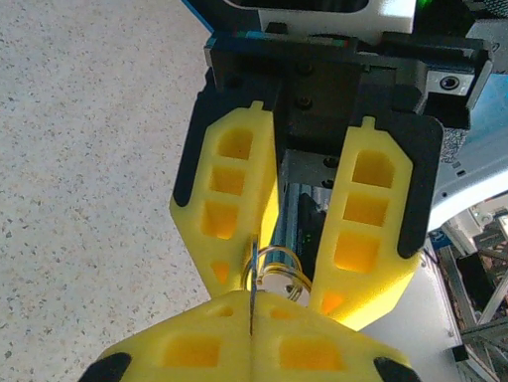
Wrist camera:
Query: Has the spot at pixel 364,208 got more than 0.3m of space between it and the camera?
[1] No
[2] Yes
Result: [1] No
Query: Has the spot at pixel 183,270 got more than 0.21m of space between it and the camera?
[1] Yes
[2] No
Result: [1] Yes
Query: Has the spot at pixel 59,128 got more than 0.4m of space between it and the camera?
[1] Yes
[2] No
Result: [2] No
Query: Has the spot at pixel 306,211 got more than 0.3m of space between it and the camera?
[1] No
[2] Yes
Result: [2] Yes
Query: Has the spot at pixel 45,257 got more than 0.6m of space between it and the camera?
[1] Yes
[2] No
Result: [2] No
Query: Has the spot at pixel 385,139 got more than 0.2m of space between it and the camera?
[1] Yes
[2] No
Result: [2] No
